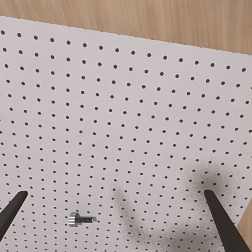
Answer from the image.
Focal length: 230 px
Estimate how far the bolt sits to the left or right of the gripper tips. Answer in cm. Count right as positive. -6.8
I need the approach-axis distance from the fingertips to the bolt. Answer in cm. 12.6
